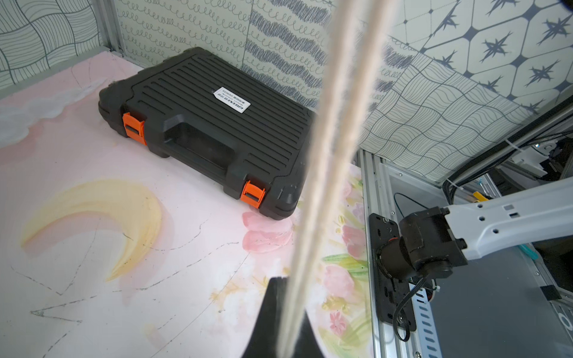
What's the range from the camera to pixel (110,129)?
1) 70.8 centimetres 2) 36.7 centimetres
2) 36.7 centimetres
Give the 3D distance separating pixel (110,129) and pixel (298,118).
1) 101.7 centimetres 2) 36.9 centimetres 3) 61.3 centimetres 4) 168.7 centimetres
2) 36.9 centimetres
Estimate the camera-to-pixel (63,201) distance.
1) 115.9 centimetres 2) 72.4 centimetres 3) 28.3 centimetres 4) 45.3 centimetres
3) 28.3 centimetres
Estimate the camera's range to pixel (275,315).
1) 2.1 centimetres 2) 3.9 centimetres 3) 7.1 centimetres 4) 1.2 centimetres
3) 7.1 centimetres
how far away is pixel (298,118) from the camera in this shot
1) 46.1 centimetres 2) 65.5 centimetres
1) 46.1 centimetres
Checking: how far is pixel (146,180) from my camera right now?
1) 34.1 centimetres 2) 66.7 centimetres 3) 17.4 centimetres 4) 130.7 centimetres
1) 34.1 centimetres
